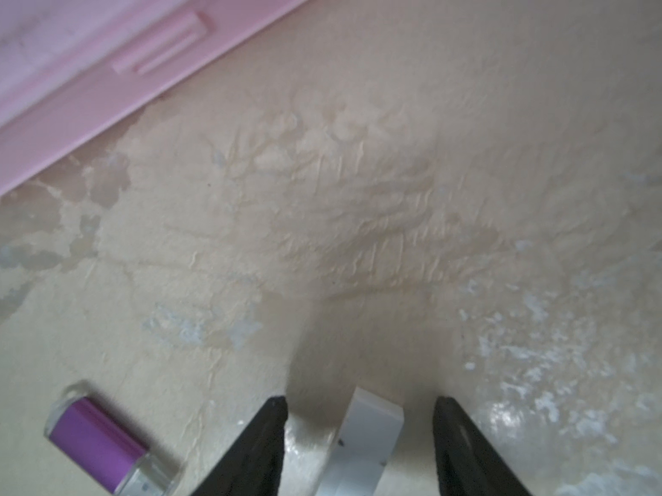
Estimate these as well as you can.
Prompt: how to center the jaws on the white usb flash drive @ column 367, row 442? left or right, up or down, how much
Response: 0.2 cm to the right and 0.6 cm down.

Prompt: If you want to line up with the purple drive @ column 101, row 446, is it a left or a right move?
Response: Left.

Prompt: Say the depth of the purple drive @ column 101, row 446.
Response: 10.3 cm.

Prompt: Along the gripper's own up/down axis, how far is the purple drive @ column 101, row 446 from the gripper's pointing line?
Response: 1.6 cm down.

